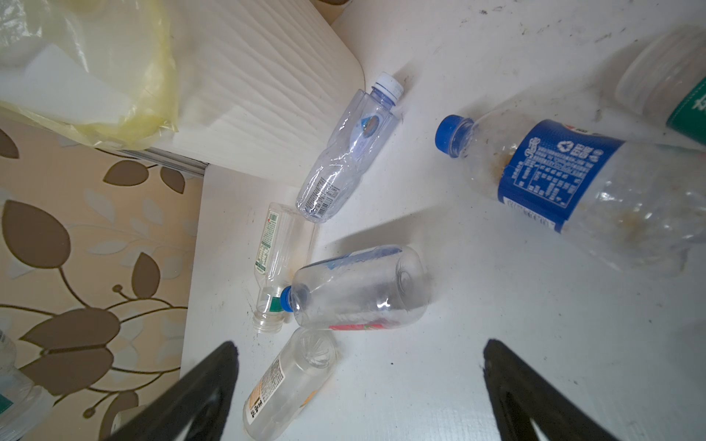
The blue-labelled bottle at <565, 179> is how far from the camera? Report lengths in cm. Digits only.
13.5

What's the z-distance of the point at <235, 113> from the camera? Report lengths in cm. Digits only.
24.2

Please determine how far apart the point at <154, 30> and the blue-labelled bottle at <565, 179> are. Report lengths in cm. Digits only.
28.1

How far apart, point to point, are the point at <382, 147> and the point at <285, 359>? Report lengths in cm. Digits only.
25.6

